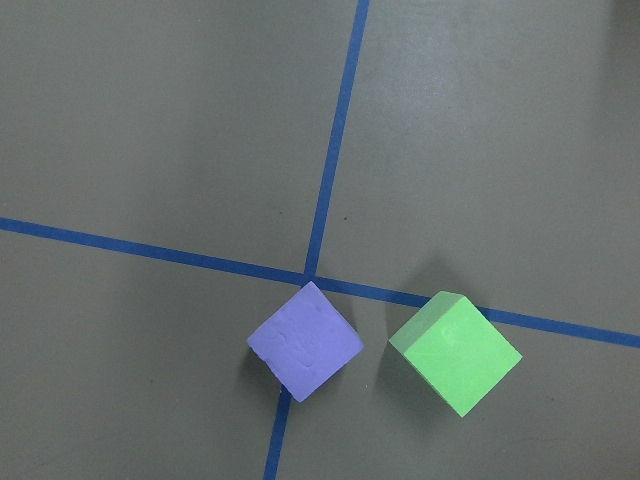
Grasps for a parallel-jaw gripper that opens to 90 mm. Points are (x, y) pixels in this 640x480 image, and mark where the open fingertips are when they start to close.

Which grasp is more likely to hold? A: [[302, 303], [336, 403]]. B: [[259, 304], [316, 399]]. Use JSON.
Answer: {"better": "B", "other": "finger_hits_object"}

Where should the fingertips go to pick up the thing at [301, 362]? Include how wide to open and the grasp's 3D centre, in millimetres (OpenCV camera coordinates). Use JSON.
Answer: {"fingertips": [[265, 372], [347, 300]], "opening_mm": 84, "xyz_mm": [-10, 75, 352]}

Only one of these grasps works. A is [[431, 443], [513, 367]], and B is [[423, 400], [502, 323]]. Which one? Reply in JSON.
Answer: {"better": "B", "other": "slips"}

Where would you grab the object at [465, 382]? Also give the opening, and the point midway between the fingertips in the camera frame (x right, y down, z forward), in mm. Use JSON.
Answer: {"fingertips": [[410, 384], [488, 310]], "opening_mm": 82, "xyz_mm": [99, 83, 351]}

